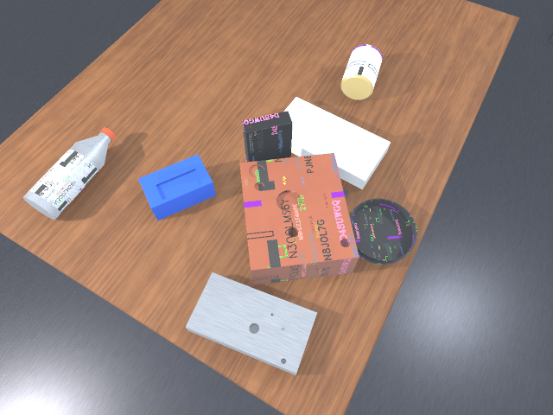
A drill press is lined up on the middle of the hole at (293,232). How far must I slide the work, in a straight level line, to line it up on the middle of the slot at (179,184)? Roughly 244 millimeters.
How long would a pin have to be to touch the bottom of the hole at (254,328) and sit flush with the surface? Roughly 15 millimeters.
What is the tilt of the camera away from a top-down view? Roughly 29 degrees.
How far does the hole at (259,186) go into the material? Roughly 6 millimeters.
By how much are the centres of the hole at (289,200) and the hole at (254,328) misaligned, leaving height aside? Roughly 222 millimeters.
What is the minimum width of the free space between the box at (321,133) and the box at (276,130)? Roughly 25 millimeters.
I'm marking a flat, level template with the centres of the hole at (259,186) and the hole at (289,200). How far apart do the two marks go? Roughly 62 millimeters.
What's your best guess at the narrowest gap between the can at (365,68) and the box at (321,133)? Roughly 82 millimeters.
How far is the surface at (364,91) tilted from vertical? Roughly 0 degrees.
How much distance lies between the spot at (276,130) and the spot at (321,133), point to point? Roughly 169 millimeters.
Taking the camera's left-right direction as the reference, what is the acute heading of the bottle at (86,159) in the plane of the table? Roughly 62 degrees.
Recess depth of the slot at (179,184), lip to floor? Roughly 5 millimeters.
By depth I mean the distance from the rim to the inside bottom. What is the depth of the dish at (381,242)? Roughly 23 millimeters.
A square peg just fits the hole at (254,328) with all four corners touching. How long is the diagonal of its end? Roughly 17 millimeters.
